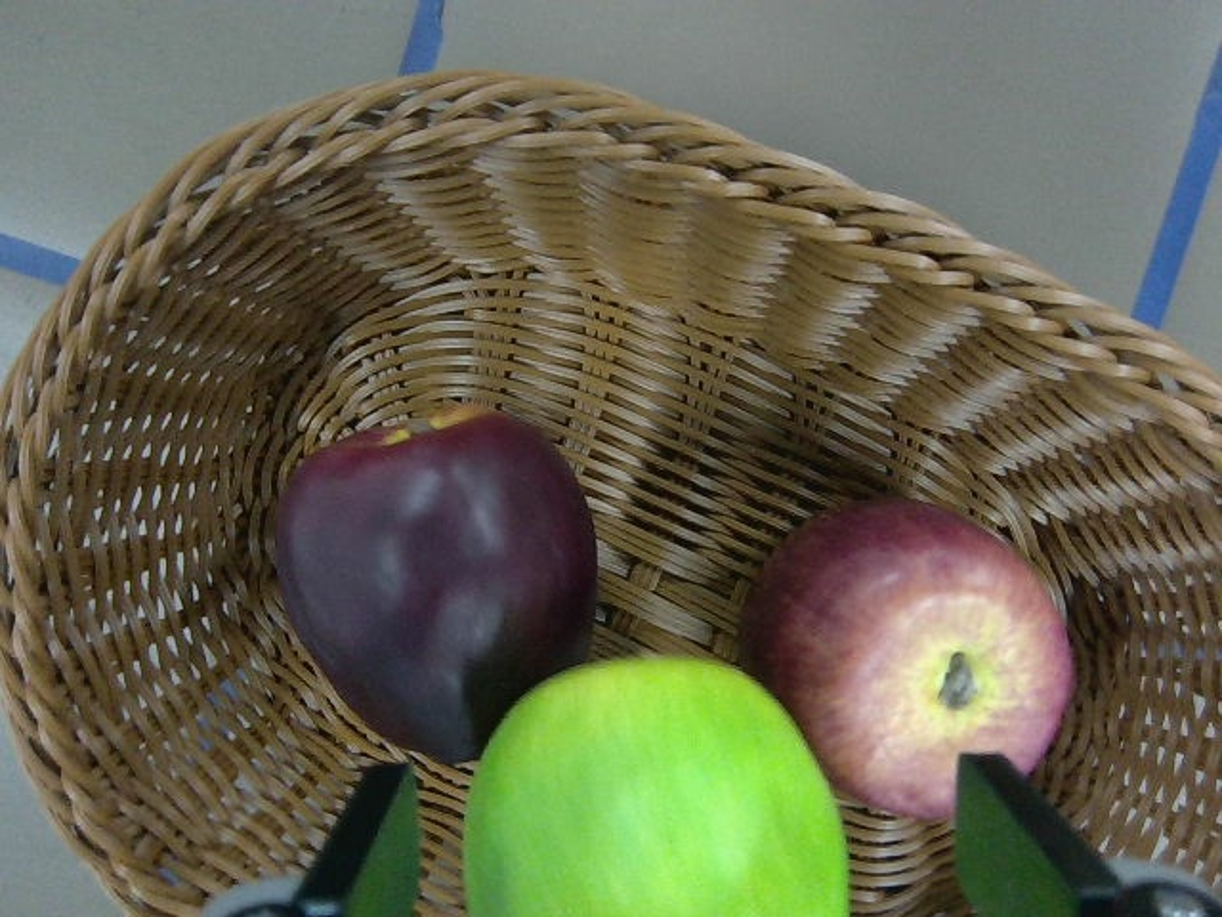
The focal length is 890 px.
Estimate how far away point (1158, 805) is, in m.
0.246
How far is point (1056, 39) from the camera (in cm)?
26.5
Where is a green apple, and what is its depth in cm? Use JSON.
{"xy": [646, 788], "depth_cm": 15.1}
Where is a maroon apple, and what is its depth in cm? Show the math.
Pixel: (440, 558)
Edges: (316, 659), (576, 478)
Apparent span = √((576 - 316)² + (659 - 478)²) = 317 px
Real span ≈ 7.3 cm
Distance from the camera = focal length × real span / apparent span = 890 × 7.3 / 317 = 20.5 cm
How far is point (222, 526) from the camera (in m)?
0.264
